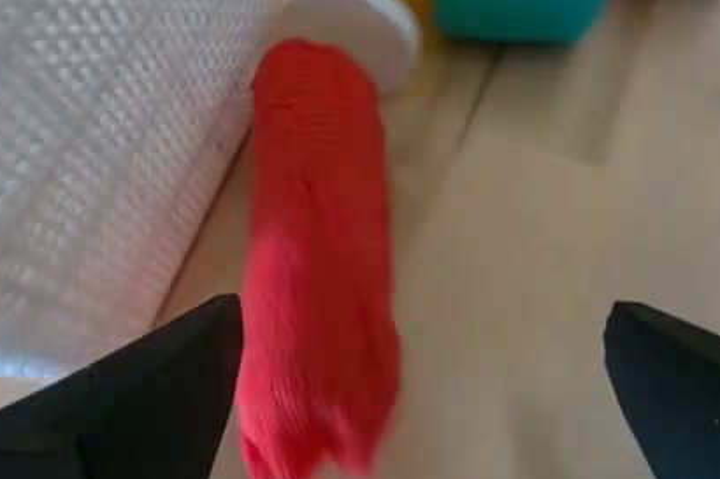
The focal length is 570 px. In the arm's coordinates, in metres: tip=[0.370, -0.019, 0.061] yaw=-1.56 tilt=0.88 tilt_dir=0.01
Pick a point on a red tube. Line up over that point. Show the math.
Red tube: at (318, 307)
Where the gripper would land: (409, 395)
Error right in the picture ≈ -0.023 m
Error up in the picture ≈ 0.011 m
Picture right, in the arm's axes = (cos(yaw), sin(yaw)) = (cos(-1.56), sin(-1.56)) = (0.011, -1.000)
Picture up, in the arm's axes = (-sin(yaw), cos(yaw)) = (1.000, 0.011)
Move = error right × picture right + error up × picture up = -0.023 × (0.011, -1.000) + 0.011 × (1.000, 0.011) = (0.011, 0.023) m
Target = tip + move = (0.370, -0.019) + (0.011, 0.023) = (0.381, 0.004) m
Distance to move = √(0.011² + 0.023²) = 0.025 m
Already lined up (within 0.02 m)? 0.025 ≥ 0.02, so no
